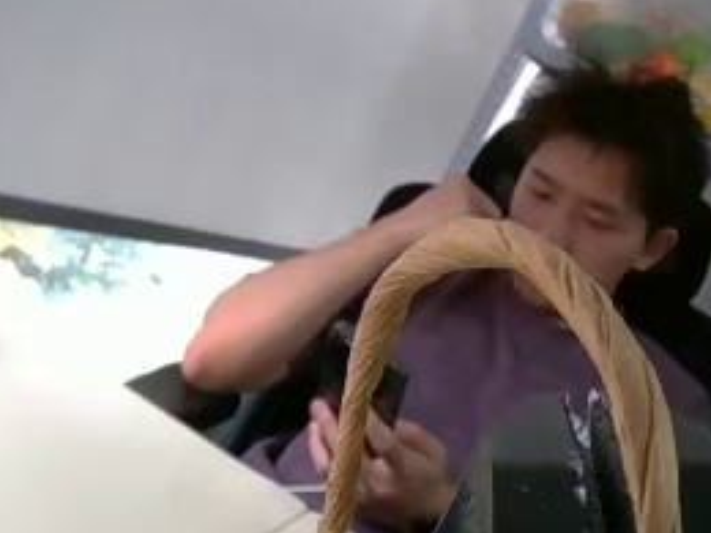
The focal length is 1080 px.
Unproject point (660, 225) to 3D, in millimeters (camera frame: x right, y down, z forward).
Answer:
(317, -43, 1110)

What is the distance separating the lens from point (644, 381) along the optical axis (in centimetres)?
7.3

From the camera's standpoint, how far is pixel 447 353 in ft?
3.64

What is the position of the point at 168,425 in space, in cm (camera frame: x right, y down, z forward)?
(-12.1, 10.4, 71.6)

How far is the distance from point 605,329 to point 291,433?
1.09 meters

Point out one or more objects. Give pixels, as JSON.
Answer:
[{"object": "seated person", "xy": [526, 291]}]

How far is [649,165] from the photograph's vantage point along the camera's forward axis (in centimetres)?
107.0

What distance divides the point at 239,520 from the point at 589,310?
583 millimetres

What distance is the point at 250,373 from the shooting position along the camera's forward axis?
3.630ft

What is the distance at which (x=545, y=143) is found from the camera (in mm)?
1093

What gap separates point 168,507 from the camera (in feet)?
2.01

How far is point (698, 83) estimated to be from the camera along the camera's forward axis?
1.52 metres

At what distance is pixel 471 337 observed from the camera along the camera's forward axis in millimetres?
1120
